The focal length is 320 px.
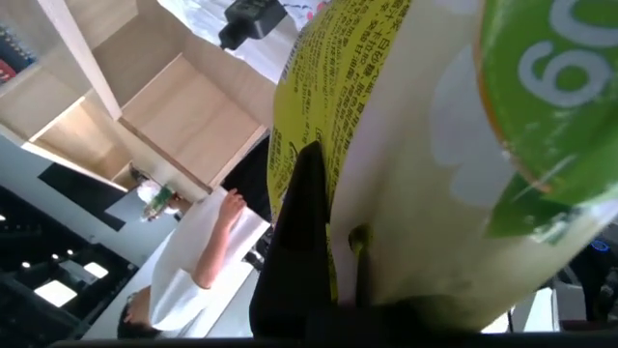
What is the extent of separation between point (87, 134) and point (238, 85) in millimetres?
767

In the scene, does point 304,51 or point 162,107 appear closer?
point 304,51

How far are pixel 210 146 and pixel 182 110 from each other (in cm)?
11.8

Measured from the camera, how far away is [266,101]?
78.1 centimetres

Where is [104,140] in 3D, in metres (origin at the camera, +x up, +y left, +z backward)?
(0.139, 0.876, -1.337)

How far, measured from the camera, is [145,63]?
2.619 ft

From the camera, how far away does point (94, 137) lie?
1237mm

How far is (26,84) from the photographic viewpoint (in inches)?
27.81

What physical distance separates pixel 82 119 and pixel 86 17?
538 millimetres

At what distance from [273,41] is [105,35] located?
48.4cm

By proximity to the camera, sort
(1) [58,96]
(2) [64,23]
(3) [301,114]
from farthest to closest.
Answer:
(1) [58,96], (2) [64,23], (3) [301,114]

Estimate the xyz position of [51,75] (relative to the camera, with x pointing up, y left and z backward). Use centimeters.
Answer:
(22.6, 60.0, -72.5)

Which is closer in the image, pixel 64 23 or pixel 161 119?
pixel 64 23

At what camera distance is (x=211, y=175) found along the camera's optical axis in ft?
2.831

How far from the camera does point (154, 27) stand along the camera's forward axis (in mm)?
812

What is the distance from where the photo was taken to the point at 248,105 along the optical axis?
863mm

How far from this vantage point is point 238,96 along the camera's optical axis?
0.849 m

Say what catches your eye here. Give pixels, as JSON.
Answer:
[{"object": "pouch", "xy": [435, 164]}]
